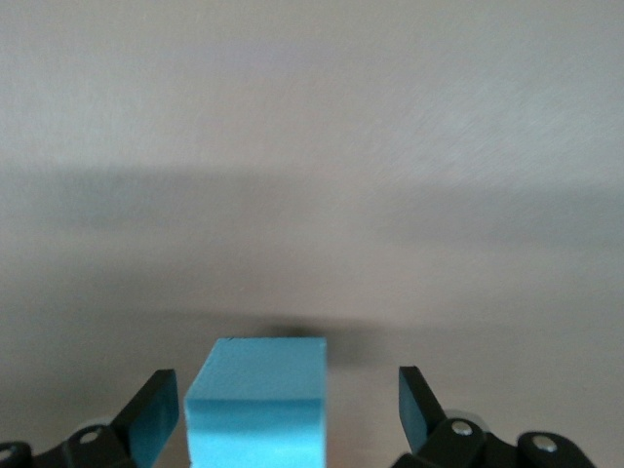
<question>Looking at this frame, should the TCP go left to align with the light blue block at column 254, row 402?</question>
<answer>yes</answer>
